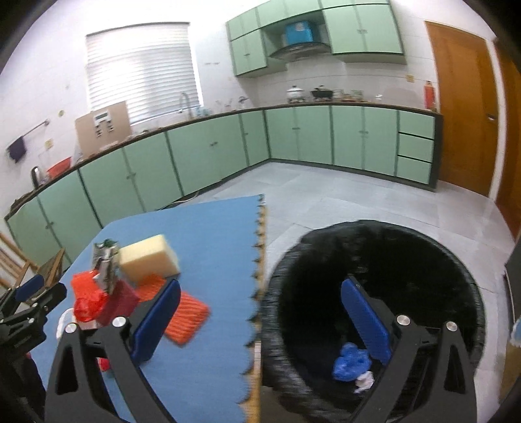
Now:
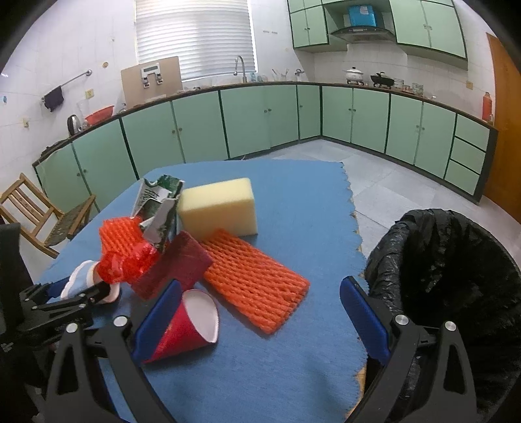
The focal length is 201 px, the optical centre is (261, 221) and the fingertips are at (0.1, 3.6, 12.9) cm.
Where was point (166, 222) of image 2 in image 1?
[107, 275]
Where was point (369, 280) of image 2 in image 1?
[260, 300]
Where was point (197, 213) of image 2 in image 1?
[132, 265]
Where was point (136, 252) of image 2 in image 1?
[95, 296]
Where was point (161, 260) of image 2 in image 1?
[110, 300]
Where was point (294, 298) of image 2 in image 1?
[196, 318]
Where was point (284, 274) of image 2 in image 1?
[188, 302]
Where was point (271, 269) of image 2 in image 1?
[180, 299]
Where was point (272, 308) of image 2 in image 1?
[181, 326]
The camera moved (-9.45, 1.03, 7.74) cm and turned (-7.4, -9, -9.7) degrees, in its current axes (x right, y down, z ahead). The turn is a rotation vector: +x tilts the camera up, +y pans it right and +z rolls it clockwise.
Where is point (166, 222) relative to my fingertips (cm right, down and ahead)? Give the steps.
Match in image 1: (107, 275)
Lens distortion: too large to triangulate
Depth ≈ 15.9 cm
Right of the camera ≈ -8.1 cm
Down from the camera ≈ 0.1 cm
From the fingertips = (right, down, depth) - fingertips = (-8.1, 0.1, 15.9) - (0.1, 3.6, 12.9) = (-8.2, -3.5, 3.0) cm
Between the fingers? no
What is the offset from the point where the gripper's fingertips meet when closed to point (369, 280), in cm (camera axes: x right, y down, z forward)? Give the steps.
Match in image 1: (260, 300)
Lens distortion: too large to triangulate
Depth ≈ 19.2 cm
Right of the camera ≈ 12.0 cm
Down from the camera ≈ 6.6 cm
From the fingertips = (right, down, depth) - fingertips = (12.0, 6.6, 19.2) - (0.1, 3.6, 12.9) = (11.9, 3.0, 6.3) cm
Between the fingers? no
